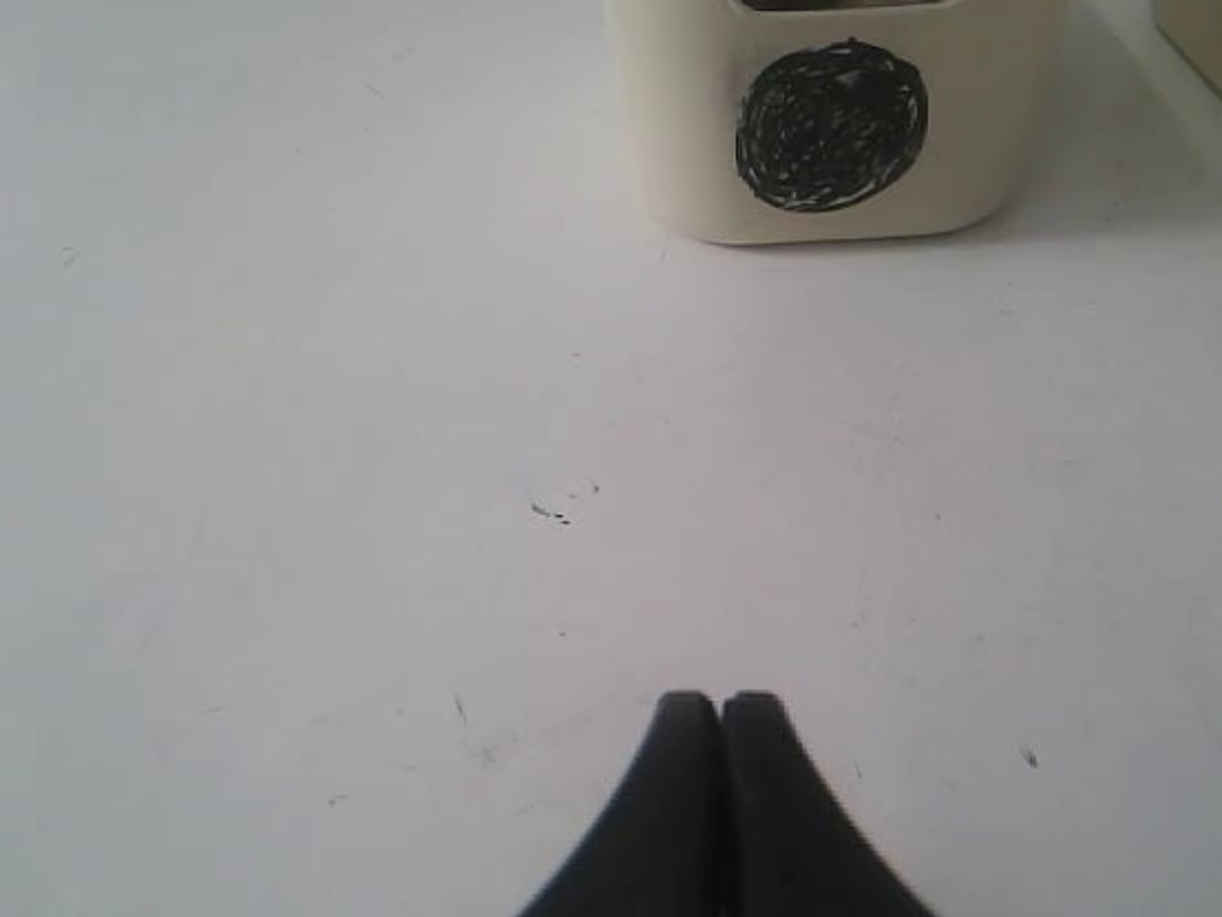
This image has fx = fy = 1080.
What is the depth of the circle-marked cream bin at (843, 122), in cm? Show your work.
Physical span ≈ 15.1 cm
Opposite edges: (630, 121), (1037, 121)
Span in the image = 1037 - 630 = 407 px
Depth = focal length · physical span / span in the image = 1080 · 15.1 / 407 = 40.1 cm
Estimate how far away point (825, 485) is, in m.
0.33
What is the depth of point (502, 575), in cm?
30.6
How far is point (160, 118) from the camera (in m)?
0.54
